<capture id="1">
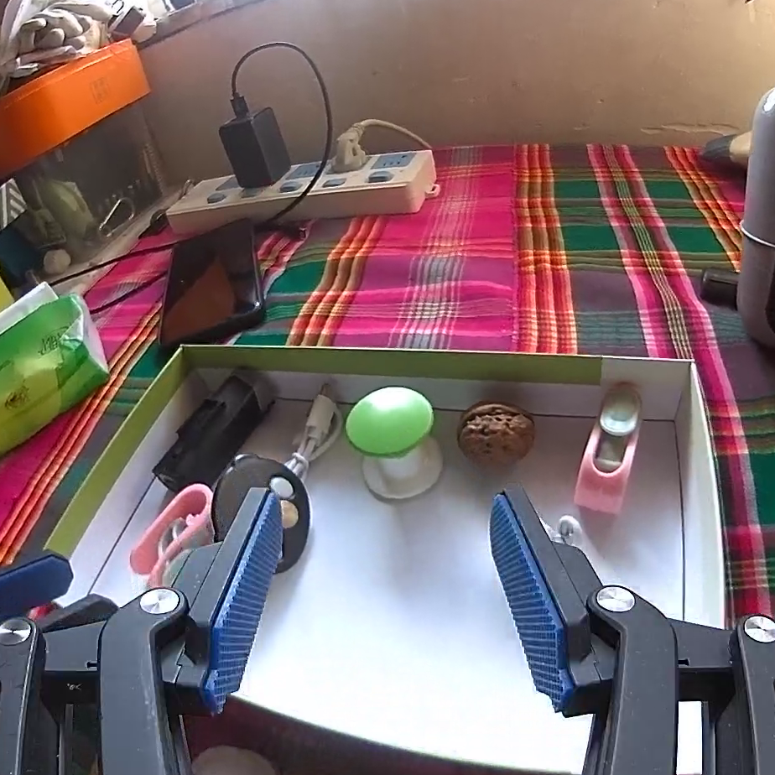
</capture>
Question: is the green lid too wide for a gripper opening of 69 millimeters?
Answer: no

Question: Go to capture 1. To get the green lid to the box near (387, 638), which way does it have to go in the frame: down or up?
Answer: down

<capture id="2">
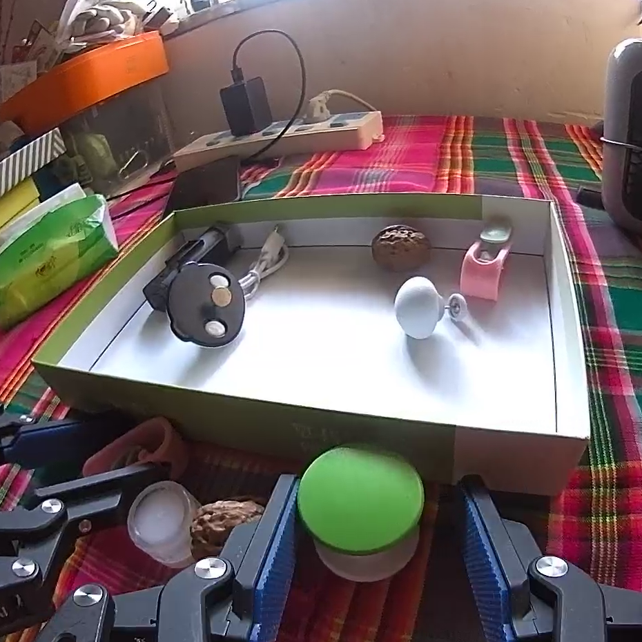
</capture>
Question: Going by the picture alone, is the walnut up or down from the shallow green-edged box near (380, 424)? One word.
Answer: up

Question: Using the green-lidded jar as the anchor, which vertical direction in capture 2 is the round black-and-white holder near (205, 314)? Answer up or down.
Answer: up

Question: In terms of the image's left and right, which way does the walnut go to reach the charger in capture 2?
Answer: left

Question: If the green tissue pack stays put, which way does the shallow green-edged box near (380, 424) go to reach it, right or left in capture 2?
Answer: left

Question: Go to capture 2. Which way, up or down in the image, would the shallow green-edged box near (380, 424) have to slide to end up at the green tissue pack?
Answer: up

